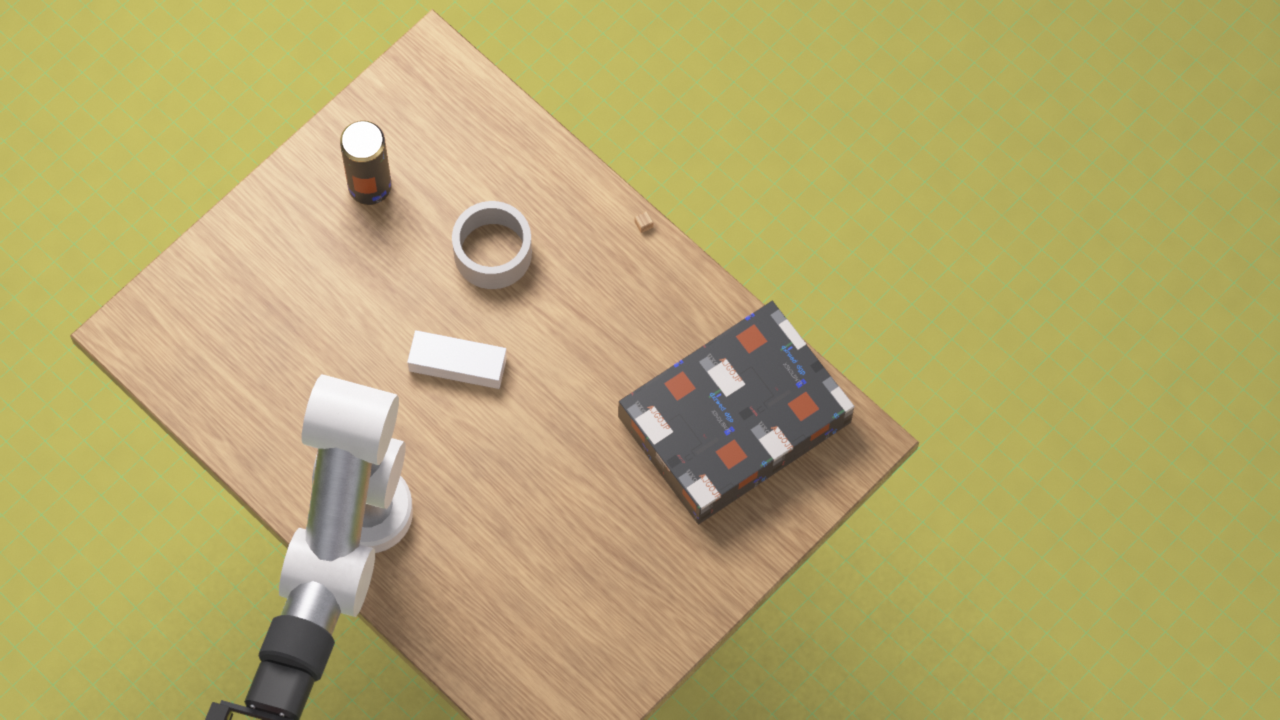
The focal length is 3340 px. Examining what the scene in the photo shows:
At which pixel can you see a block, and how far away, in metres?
(457, 359), 3.913 metres

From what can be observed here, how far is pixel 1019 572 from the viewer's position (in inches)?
186.25

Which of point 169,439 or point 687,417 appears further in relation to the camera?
point 169,439

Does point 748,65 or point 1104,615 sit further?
point 748,65

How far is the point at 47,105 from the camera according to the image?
4980 millimetres

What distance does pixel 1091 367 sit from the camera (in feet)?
15.890

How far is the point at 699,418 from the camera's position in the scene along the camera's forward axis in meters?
3.861

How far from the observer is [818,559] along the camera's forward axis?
4735 mm

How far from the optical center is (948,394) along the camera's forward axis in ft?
15.835

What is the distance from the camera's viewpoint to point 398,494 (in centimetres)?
384.7

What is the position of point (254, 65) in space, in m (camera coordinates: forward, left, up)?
(5.006, 0.578, 0.441)

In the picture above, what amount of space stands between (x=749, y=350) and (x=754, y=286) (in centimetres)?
99.9

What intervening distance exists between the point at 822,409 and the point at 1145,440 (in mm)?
1072

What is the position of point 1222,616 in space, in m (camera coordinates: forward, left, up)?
(4.710, -0.821, -0.362)

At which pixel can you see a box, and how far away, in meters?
(735, 412), 3.864 meters

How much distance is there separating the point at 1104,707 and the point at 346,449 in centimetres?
150.7

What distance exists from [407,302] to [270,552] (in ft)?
2.856

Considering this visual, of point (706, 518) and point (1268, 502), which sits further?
point (1268, 502)

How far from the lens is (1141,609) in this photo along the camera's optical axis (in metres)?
4.713
